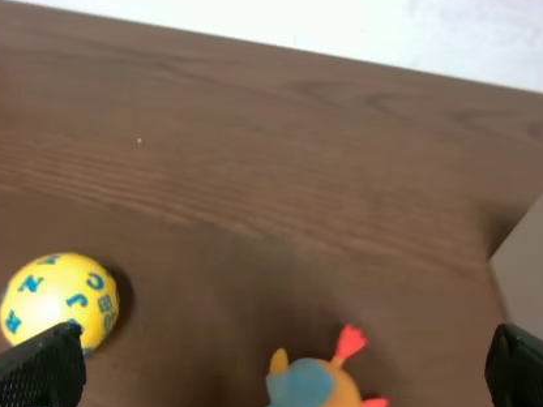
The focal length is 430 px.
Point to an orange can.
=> Orange can not found
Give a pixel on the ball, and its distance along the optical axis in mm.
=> (59, 300), 240 millimeters
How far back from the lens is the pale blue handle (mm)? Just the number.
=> Not found
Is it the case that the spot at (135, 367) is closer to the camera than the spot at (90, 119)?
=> Yes
